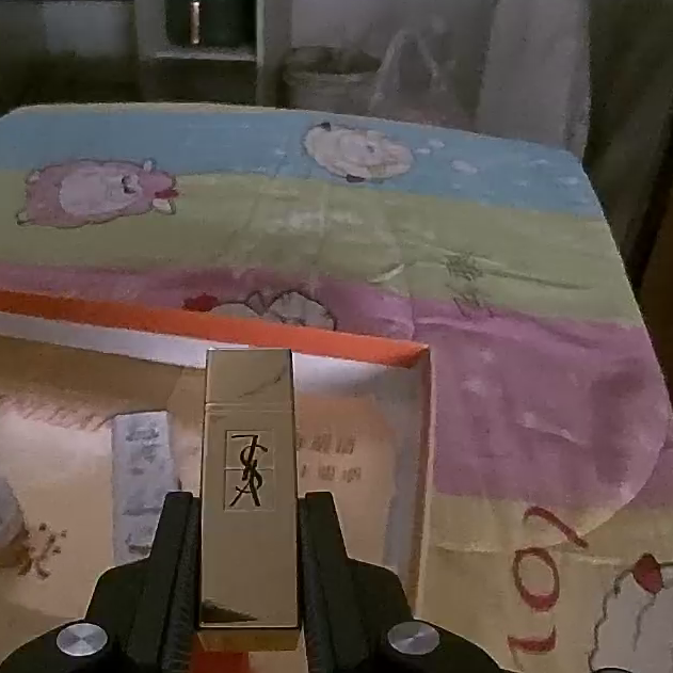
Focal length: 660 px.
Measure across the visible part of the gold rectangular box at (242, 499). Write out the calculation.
Actual size ≈ 1.7 cm
Edge pixels: (202, 499), (295, 499)
Size in pixels = 295 - 202 = 93 px
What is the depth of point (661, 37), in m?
1.068
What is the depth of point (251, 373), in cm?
13.2
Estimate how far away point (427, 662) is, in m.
0.074
